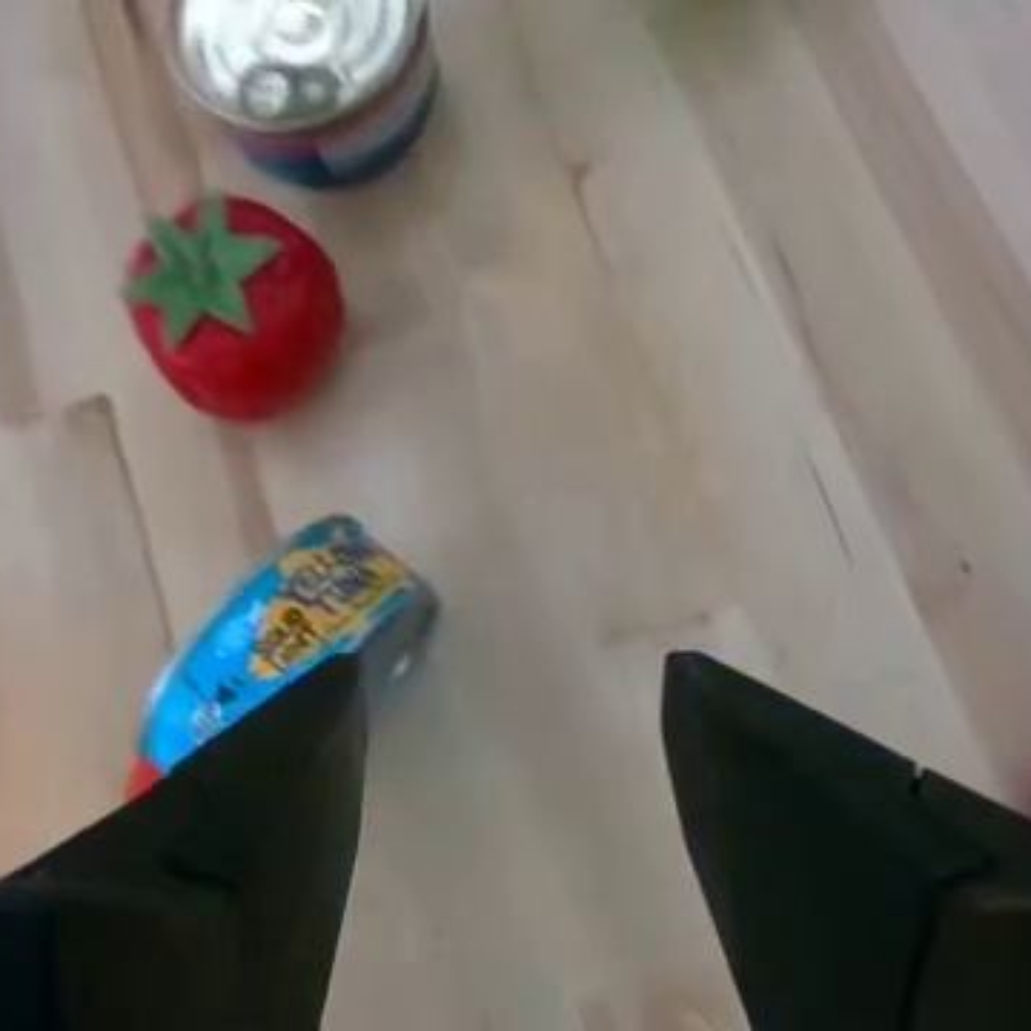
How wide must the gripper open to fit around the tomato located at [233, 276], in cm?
About 5.8 cm.
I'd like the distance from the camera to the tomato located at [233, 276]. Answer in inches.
About 10.3 in.
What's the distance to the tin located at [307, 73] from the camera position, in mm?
About 291 mm.
